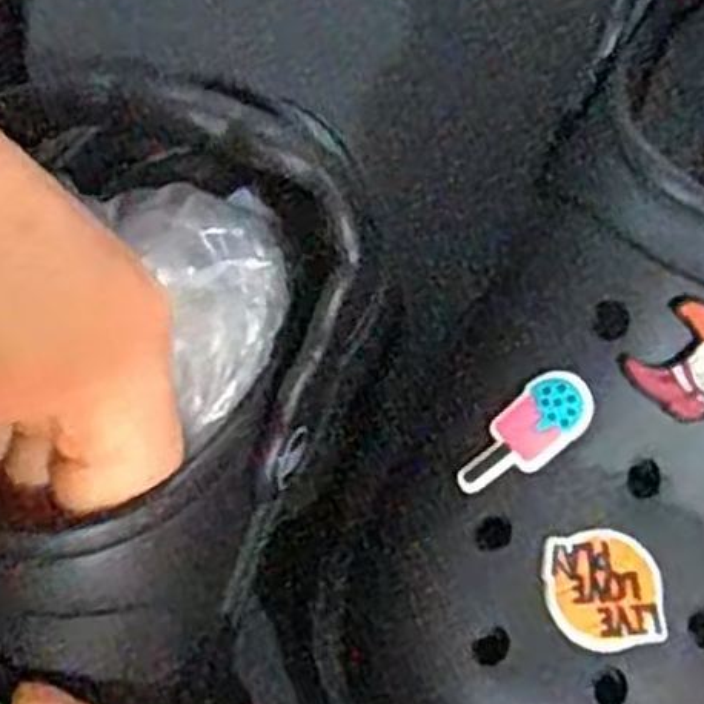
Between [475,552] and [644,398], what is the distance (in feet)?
0.155

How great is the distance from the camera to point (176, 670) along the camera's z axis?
205 millimetres

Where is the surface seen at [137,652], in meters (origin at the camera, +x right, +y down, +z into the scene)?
(-0.040, 0.056, 0.198)

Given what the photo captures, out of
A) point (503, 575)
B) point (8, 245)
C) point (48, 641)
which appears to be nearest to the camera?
point (8, 245)

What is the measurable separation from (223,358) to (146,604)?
1.91 inches

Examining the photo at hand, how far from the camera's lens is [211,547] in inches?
8.10

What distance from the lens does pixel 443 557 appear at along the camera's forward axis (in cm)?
22.0

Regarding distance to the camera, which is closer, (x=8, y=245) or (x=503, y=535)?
(x=8, y=245)

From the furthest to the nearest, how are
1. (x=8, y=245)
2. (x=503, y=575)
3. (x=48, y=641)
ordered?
(x=503, y=575) → (x=48, y=641) → (x=8, y=245)

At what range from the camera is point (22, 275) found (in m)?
0.165

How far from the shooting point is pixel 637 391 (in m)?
0.222

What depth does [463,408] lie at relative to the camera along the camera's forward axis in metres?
0.225

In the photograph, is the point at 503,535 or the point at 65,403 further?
the point at 503,535

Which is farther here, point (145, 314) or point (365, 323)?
point (365, 323)

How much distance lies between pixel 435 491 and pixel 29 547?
82 millimetres

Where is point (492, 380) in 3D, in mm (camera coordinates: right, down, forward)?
(30, 6, 225)

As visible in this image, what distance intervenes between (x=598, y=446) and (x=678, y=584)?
3.2 cm

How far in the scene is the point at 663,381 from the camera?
0.218 metres

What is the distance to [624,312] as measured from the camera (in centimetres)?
22.2

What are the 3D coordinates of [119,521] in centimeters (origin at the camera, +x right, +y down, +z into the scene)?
(-4.1, 3.0, 18.7)

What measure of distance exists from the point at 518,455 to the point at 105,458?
0.085m

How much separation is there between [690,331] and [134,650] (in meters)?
0.126

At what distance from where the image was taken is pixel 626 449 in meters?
0.223
